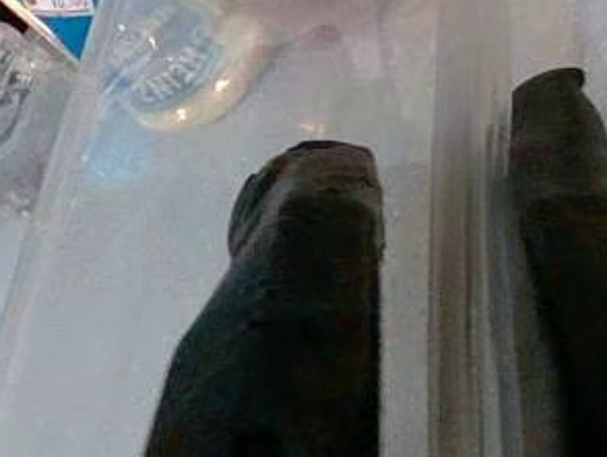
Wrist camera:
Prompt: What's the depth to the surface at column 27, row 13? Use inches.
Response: Estimated at 9.5 in.

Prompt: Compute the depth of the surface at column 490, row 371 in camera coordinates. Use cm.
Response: It's roughly 8.4 cm from the lens.

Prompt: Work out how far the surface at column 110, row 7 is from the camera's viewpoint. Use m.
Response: Roughly 0.232 m from the viewpoint.

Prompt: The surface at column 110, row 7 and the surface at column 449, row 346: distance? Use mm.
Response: Looks like 176 mm.

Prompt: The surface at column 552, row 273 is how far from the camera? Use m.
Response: Roughly 0.067 m from the viewpoint.

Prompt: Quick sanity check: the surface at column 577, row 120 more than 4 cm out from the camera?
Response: yes

